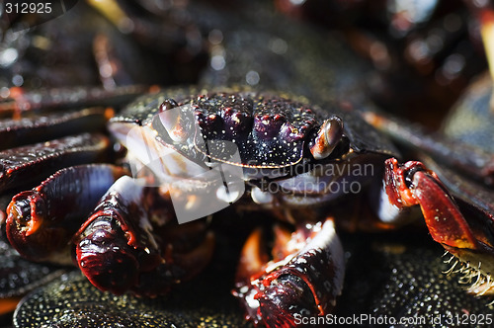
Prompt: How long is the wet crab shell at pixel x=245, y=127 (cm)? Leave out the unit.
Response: 6.3

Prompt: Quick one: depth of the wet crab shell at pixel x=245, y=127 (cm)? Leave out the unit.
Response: 15.9

